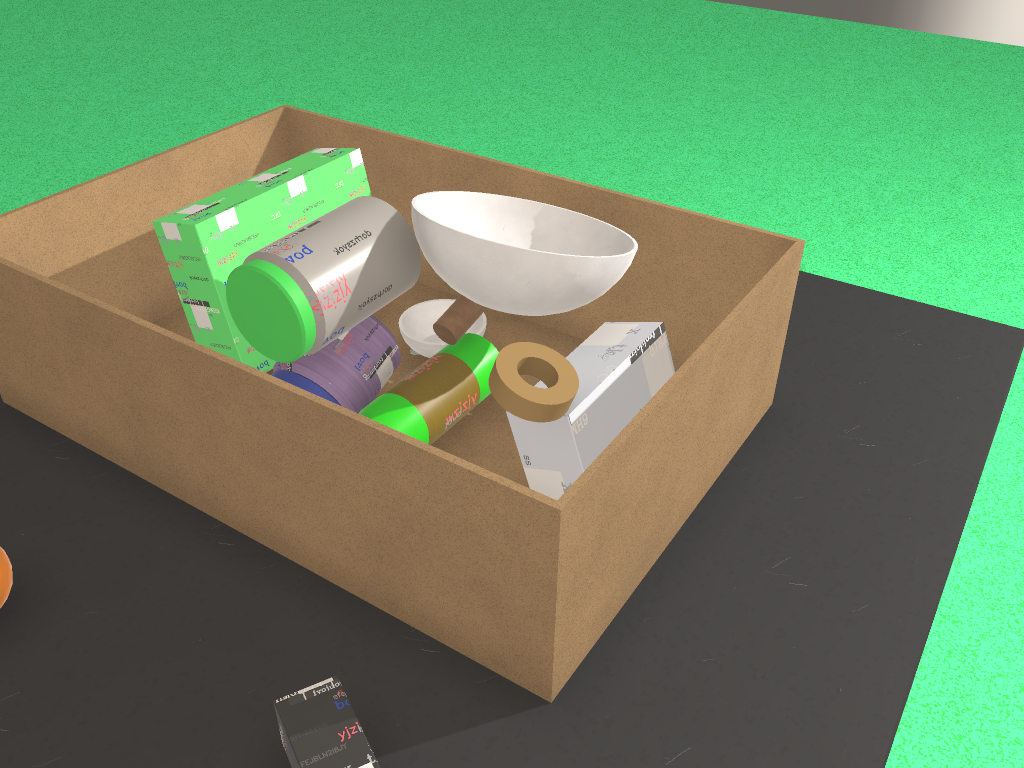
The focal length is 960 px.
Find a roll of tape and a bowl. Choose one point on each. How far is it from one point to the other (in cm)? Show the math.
Roll of tape: at (527, 395), depth ≈ 67.8 cm
Bowl: at (515, 267), depth ≈ 72.4 cm
Gap across the image ≈ 9.7 cm
Depth gap = 72.4 - 67.8 = 4.6 cm
Straight-line distance = sqrt(gap across the image^2 + depth gap^2) = sqrt(9.7^2 + 4.6^2) = 10.7 cm
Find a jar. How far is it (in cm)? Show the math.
Position in the image: (323, 279)
Opposite edges: (238, 327), (413, 233)
Apparent span = sqrt((413 - 238)^2 + (327 - 233)^2) = 199 px
Actual span ≈ 16.0 cm
Distance from the camera = focal length * actual span / apparent span = 960 * 16.0 / 199 = 77.2 cm
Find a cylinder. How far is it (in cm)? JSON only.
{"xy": [457, 320], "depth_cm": 85.6}
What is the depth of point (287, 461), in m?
0.665
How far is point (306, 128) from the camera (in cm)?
106.3
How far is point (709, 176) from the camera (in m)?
3.070
